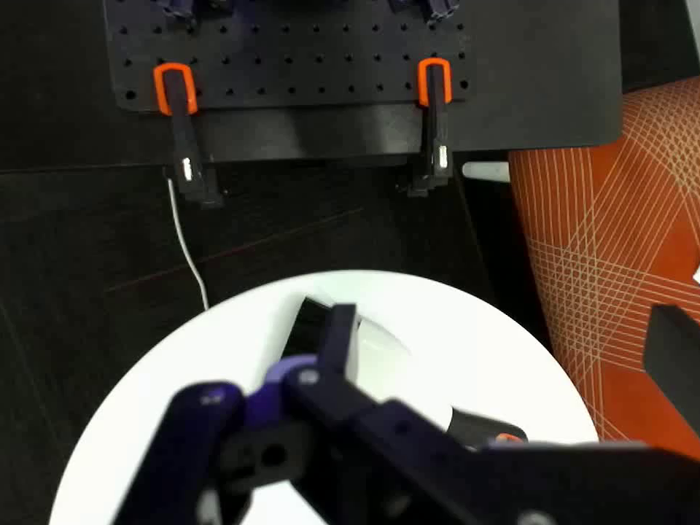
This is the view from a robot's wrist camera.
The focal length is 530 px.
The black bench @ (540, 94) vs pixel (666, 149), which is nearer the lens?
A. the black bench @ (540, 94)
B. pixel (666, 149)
A.
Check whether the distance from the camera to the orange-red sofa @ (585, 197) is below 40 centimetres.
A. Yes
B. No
B.
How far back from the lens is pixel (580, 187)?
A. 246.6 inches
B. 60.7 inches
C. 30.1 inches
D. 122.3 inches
C.
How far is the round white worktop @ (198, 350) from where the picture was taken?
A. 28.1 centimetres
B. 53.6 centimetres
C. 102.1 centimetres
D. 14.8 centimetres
B.
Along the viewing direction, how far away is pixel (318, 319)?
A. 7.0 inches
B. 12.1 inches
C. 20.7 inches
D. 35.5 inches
C.
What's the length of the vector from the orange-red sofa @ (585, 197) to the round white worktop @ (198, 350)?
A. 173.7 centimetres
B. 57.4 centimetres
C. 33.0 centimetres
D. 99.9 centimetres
B.
